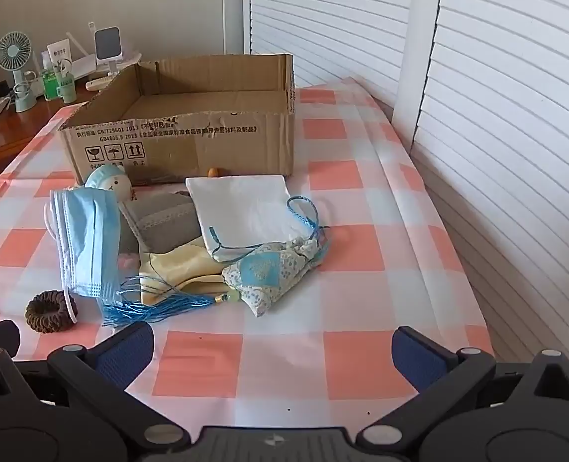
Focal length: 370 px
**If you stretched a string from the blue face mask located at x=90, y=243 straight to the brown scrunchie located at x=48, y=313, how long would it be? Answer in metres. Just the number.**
0.067

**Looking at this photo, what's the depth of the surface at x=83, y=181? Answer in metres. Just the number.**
0.378

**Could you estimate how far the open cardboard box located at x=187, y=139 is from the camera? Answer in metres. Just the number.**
0.351

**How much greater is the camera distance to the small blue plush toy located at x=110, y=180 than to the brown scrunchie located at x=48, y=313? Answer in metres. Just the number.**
0.086

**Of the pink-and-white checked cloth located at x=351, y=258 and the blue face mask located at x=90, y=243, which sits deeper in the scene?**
pink-and-white checked cloth

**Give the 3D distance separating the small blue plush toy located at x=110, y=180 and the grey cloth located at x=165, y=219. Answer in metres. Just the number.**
0.083

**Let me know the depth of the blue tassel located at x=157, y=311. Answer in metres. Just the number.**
0.256

